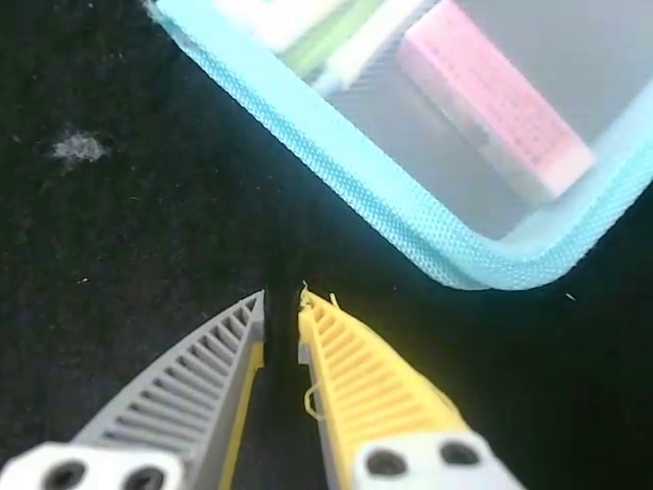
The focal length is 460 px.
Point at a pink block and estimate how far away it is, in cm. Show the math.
Pixel: (495, 111)
Edge pixels: (416, 24), (569, 186)
Span in pixels = √((569 − 416)² + (186 − 24)²) = 223 px
True span ≈ 6.5 cm
Depth = focal length × true span / span in pixels = 460 × 6.5 / 223 = 13.4 cm
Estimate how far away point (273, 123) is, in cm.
13.5
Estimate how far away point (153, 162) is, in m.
0.149
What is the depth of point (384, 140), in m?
0.145
